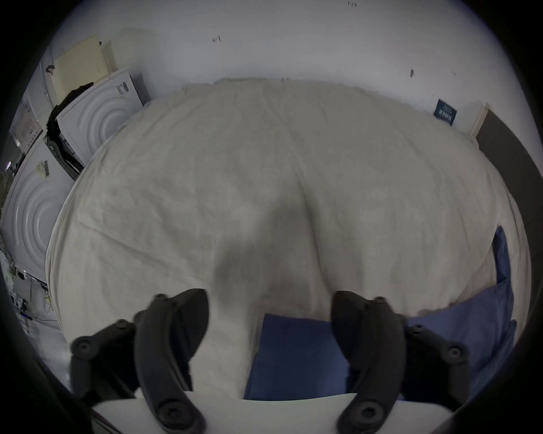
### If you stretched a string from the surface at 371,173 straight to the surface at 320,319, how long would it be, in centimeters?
Looks like 18.6 cm.

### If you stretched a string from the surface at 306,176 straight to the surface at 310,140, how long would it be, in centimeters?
Looks like 8.3 cm.

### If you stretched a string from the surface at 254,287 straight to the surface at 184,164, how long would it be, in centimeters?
Looks like 20.4 cm.

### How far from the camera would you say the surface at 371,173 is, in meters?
The camera is 0.185 m from the surface at 371,173.

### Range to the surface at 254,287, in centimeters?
Around 12.7 cm.

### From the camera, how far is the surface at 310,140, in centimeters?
It's 22.4 cm away.

